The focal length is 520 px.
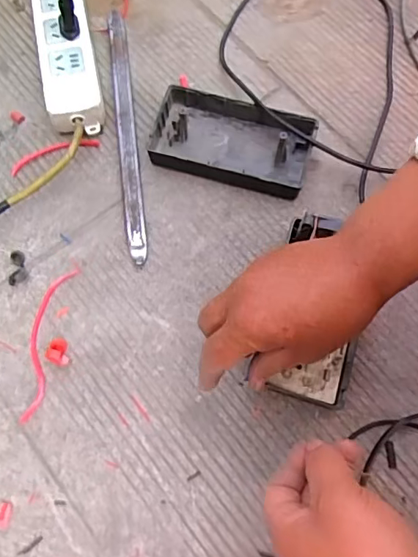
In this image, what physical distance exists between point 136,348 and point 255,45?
0.35 metres

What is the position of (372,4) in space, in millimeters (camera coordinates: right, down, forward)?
(183, -308, 562)

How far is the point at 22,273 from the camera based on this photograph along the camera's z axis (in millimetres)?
466

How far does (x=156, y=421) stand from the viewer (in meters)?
0.44

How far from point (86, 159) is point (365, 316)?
32.9cm

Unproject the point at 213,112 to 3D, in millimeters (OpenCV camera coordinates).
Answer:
(4, -169, 518)

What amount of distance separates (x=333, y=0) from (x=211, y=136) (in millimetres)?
224

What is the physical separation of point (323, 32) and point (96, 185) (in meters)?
0.30

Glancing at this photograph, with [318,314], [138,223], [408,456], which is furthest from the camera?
[138,223]

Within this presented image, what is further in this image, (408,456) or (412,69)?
(412,69)

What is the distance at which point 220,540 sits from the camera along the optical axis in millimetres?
410

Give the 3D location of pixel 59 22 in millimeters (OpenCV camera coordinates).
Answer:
(-148, -253, 502)

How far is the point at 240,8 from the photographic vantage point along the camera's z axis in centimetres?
56.5

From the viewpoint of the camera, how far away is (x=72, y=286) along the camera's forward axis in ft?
1.55

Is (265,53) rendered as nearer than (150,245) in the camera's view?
No

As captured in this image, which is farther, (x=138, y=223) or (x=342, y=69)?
(x=342, y=69)

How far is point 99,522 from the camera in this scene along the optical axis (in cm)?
41.5

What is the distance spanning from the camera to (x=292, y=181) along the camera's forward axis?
495mm

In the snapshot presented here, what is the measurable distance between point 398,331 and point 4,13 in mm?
535

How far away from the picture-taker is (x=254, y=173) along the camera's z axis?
501 mm

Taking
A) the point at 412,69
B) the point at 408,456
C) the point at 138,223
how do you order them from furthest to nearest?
the point at 412,69 → the point at 138,223 → the point at 408,456

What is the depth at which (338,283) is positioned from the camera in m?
0.30

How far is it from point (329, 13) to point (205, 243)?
12.07 inches
